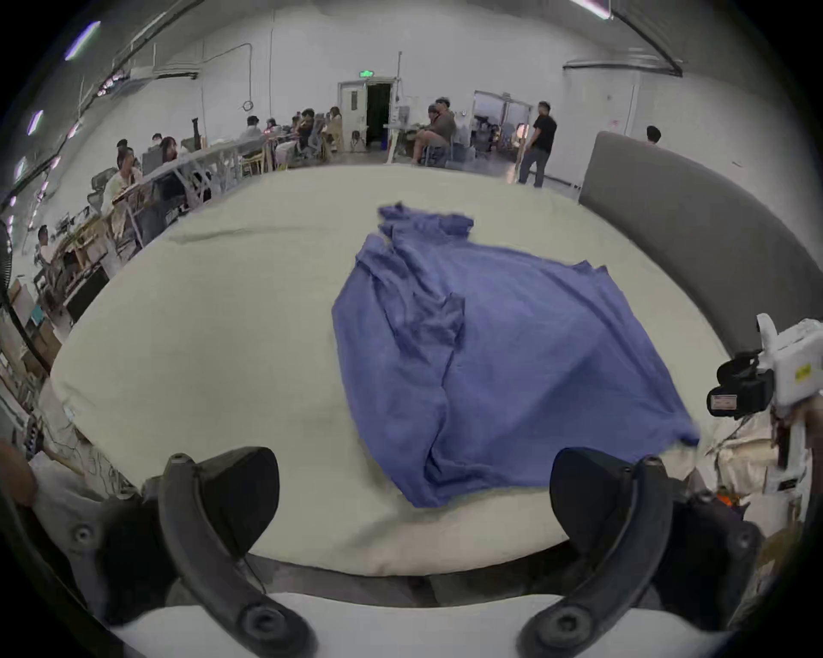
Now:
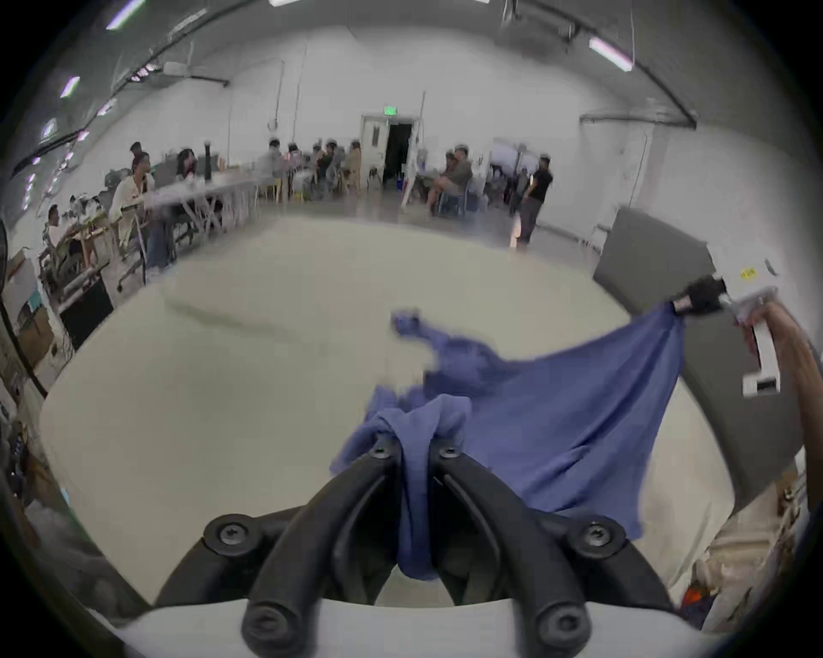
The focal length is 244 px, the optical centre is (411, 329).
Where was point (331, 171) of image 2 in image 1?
[314, 138]
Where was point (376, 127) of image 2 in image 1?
[354, 92]
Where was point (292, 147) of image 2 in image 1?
[271, 122]
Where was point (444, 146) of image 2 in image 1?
[426, 105]
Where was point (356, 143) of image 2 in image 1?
[335, 109]
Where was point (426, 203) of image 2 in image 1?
[412, 158]
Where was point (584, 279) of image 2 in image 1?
[570, 202]
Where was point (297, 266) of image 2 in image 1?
[294, 196]
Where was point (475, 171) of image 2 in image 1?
[459, 123]
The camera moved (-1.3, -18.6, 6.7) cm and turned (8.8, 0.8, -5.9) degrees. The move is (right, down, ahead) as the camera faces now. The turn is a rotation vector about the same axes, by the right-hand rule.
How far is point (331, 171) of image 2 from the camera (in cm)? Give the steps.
Same point in image 1: (314, 138)
Lens distortion: too large to triangulate
Depth by eye ≈ 361.9 cm
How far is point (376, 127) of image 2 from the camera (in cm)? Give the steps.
Same point in image 1: (354, 92)
Lens distortion: too large to triangulate
Depth by eye ≈ 496.6 cm
